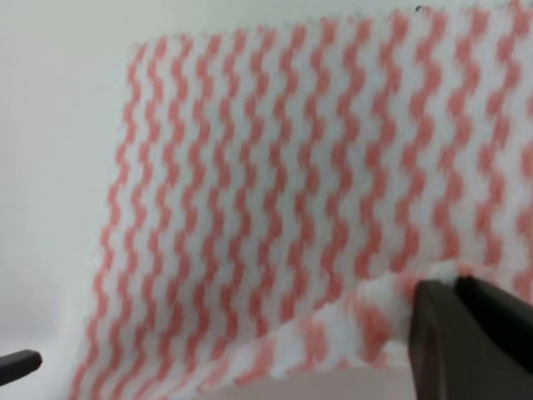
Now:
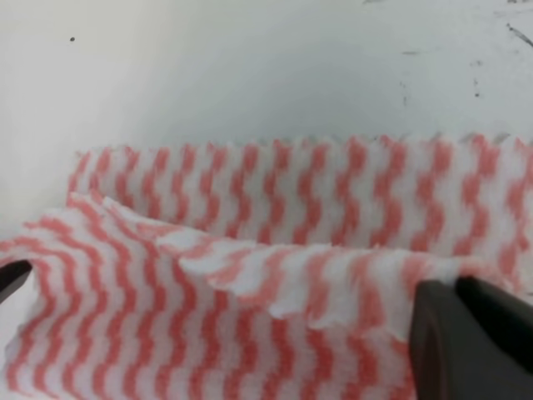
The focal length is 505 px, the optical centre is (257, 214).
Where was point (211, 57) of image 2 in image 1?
out of view
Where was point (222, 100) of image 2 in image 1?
out of view
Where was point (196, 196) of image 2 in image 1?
[247, 72]
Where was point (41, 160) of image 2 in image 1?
[100, 53]
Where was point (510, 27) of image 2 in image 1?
out of view
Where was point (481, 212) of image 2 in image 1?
[515, 67]
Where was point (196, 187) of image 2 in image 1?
[247, 65]
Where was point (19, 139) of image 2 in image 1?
[80, 36]
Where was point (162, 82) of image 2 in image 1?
out of view
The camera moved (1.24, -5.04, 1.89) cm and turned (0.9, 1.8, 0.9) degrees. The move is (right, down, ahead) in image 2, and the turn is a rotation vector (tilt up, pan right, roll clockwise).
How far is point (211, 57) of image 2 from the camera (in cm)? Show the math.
In image 1: out of view, so can't triangulate
Depth by eye ≈ 21.5 cm
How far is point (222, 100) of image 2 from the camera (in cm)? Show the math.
In image 1: out of view, so can't triangulate
Depth by eye ≈ 21.0 cm
